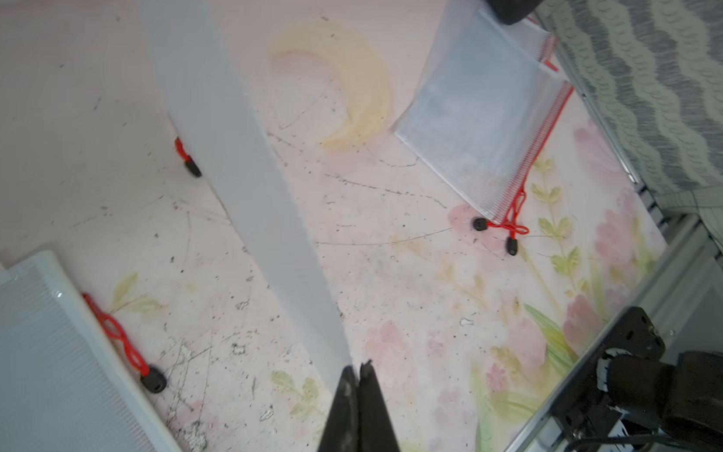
Query: How far into the scene is the point at column 547, row 90, counting from the camera? Use a full sentence.
Result: In this image, the depth of the point at column 547, row 90 is roughly 42.7 centimeters.
Query: At what distance from the camera does the point at column 540, row 172 appear? Use a full sentence.
Result: The image puts the point at column 540, row 172 at a depth of 40.9 centimeters.
Query: Pick the farther one: the point at column 91, row 369 or the point at column 500, row 112. Use a full sentence.
Result: Comparing how far the point at column 91, row 369 and the point at column 500, row 112 are from the camera, the farther is the point at column 500, row 112.
Query: What depth would a depth sensor at the camera report for the point at column 61, row 82? Use a full sentence.
Result: Seen from the camera, the point at column 61, row 82 lies at a depth of 26.5 centimeters.
